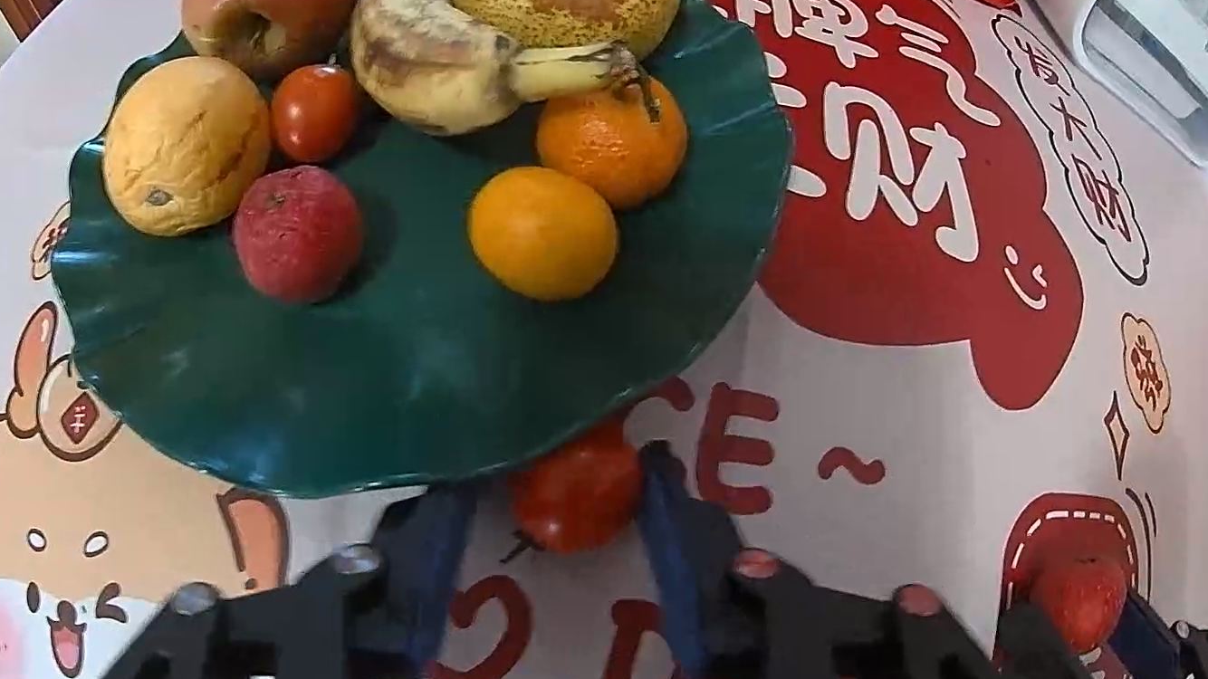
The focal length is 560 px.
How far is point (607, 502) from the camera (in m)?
0.11
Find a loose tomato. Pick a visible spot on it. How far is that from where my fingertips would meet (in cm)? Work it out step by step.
Where the fingertips would meet: at (546, 462), depth ≈ 13.1 cm
Loose tomato: at (576, 494), depth ≈ 10.7 cm
Forward = object depth - fingertip depth = 10.7 - 13.1 = -2.4 cm
Right of the fingertips ≈ 0.6 cm
Down from the fingertips ≈ 0.0 cm
Distance = √(forward² + right² + down²) = √((-2.4)² + 0.6² + 0.0²) = 2.5 cm
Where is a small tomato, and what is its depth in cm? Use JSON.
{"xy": [313, 112], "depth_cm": 14.2}
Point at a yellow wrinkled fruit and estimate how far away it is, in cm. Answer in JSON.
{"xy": [186, 146], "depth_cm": 11.8}
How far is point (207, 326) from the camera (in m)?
0.13
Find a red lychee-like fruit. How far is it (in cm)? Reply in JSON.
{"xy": [295, 234], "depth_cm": 12.1}
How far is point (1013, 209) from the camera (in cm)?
16.7
